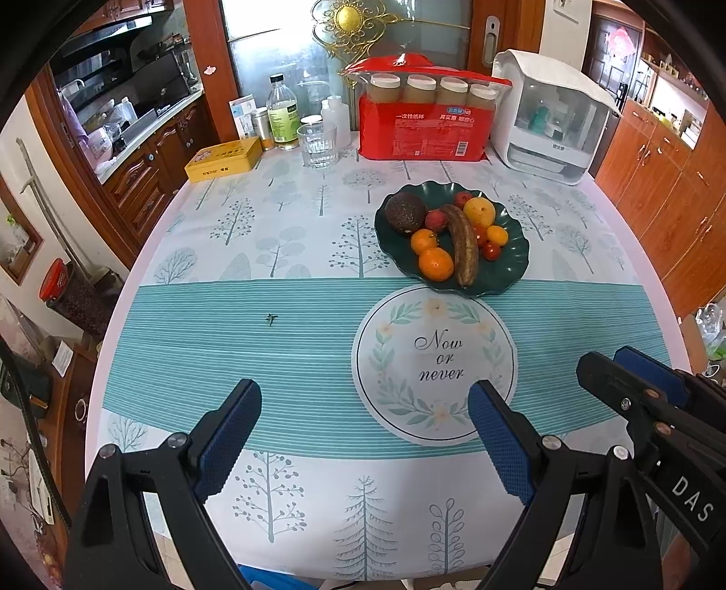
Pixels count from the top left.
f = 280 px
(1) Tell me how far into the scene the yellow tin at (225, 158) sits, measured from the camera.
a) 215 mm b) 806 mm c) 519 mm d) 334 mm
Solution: c
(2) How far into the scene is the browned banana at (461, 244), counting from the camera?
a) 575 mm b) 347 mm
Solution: b
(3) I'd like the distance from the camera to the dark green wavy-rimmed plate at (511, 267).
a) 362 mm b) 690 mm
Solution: a
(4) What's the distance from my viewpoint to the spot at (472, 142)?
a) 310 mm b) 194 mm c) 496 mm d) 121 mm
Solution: c
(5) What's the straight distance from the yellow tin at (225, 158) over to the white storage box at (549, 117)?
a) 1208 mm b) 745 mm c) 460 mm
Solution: b
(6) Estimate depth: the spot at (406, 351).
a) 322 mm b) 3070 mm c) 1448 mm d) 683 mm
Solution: a
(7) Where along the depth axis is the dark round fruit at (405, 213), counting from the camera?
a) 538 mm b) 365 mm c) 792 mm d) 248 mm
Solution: b
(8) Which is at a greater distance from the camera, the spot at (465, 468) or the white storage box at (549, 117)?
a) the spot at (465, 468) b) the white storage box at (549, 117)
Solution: b
